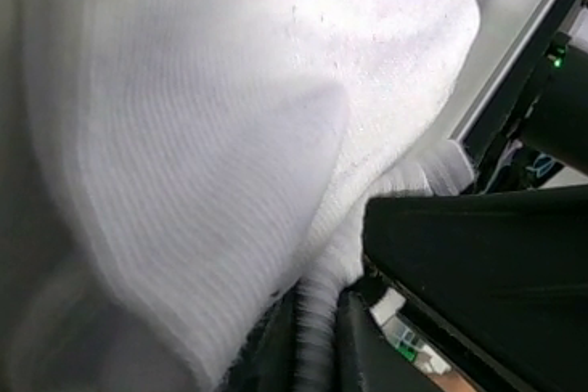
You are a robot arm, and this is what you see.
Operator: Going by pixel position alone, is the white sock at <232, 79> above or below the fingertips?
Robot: The white sock at <232, 79> appears above the fingertips in the 2D image.
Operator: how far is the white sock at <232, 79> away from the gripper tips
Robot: The fingertips are 75 mm from the white sock at <232, 79>.
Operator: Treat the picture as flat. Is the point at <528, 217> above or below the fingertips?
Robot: The point at <528, 217> appears above the fingertips in the picture.
